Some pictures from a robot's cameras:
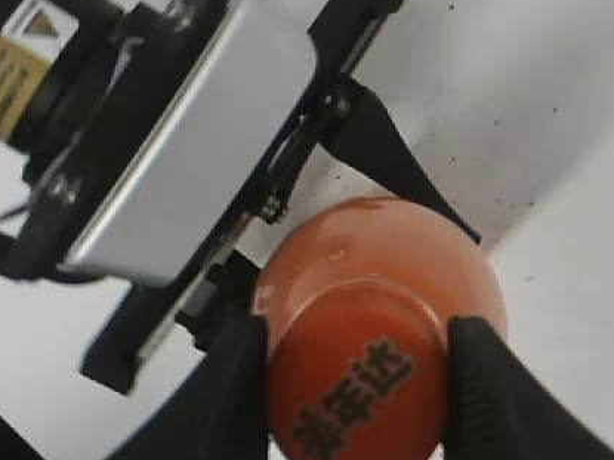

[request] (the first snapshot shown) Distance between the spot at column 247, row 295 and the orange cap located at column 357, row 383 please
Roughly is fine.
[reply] 15 centimeters
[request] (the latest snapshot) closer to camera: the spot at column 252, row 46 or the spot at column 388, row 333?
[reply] the spot at column 388, row 333
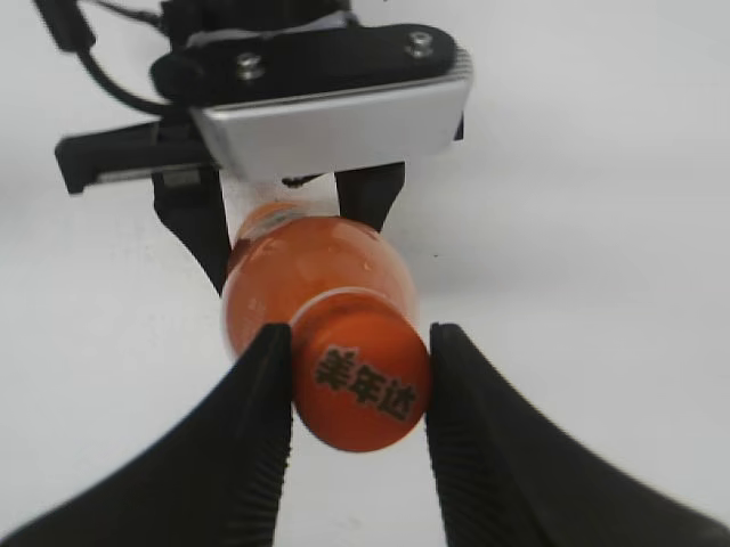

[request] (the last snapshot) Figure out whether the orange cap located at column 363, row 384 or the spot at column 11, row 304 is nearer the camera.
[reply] the orange cap located at column 363, row 384
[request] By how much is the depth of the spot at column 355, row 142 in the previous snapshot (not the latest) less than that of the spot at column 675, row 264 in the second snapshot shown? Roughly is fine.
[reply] 17 centimeters
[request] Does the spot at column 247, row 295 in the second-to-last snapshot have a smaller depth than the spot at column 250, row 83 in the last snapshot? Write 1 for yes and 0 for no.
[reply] 0
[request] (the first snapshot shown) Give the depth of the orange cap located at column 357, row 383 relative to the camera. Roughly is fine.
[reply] 10 centimeters
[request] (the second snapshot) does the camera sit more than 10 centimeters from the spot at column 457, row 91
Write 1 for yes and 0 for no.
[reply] 1
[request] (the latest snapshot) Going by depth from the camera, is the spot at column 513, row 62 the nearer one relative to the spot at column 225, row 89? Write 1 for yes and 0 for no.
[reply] 0
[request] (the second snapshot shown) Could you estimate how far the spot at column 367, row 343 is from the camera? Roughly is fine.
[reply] 11 centimeters
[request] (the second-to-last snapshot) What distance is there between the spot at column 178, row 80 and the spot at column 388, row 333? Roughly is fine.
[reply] 7 centimeters
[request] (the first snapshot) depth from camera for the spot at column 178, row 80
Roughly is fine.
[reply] 15 centimeters
